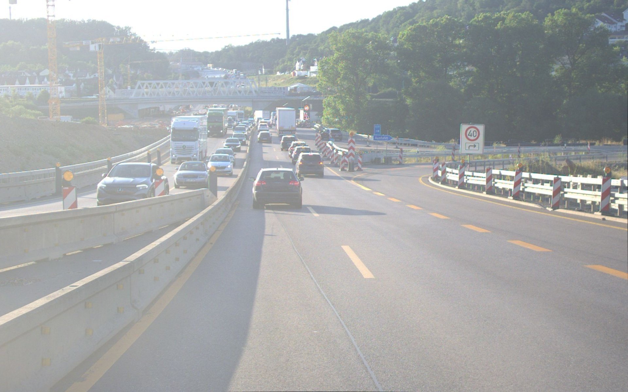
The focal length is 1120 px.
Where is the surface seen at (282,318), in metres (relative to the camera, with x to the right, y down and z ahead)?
(-0.31, 1.33, 11.79)

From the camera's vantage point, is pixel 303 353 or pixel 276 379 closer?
pixel 276 379

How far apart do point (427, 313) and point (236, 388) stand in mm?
4471

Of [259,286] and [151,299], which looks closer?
[151,299]

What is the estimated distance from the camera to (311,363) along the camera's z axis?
9.03 metres

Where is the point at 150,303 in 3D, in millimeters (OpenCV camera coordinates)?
(-1711, 1185, 11922)

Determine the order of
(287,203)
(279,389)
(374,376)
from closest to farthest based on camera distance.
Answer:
(279,389) → (374,376) → (287,203)

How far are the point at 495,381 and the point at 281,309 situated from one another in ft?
15.1

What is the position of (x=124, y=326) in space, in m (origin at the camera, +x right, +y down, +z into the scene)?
(-1.71, 1.22, 10.25)

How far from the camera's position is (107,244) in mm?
21486

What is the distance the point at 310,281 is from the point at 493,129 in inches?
1775

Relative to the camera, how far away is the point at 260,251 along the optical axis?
2124cm

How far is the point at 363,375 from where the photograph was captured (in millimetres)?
8601

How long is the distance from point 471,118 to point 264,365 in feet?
169

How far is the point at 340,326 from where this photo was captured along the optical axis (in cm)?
1122

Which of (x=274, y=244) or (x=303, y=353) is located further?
(x=274, y=244)

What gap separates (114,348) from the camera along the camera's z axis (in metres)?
9.79

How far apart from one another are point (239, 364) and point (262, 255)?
11.2m

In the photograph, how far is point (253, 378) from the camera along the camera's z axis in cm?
846

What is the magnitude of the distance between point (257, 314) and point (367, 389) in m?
4.18

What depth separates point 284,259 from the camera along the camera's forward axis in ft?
63.5

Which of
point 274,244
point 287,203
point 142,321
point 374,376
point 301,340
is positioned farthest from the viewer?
point 287,203

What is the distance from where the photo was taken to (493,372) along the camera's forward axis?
8.58 m
